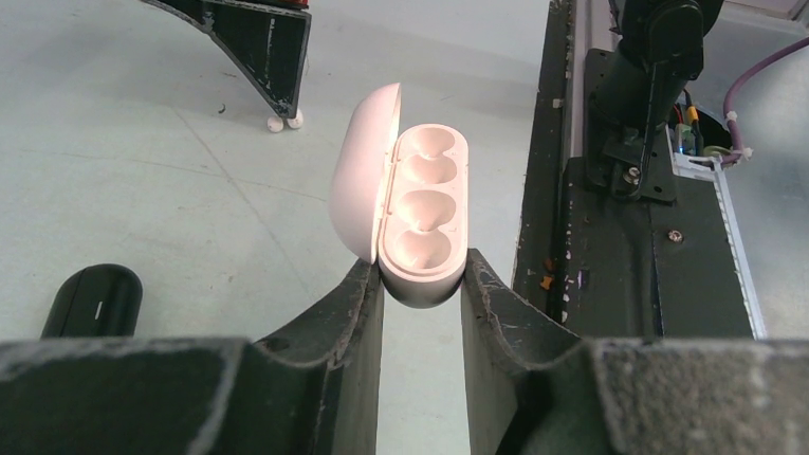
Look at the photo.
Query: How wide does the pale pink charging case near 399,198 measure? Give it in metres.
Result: The pale pink charging case near 399,198: about 0.038 m.
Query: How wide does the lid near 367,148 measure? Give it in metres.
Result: The lid near 367,148: about 0.013 m.
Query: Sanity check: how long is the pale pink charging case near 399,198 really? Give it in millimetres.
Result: About 65 mm, I think.
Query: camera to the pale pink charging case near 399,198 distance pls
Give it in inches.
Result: Around 5.1 in.
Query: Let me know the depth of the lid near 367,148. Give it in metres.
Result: The depth is 0.123 m.
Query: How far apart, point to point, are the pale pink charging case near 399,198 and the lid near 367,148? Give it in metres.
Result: Close to 0.017 m.
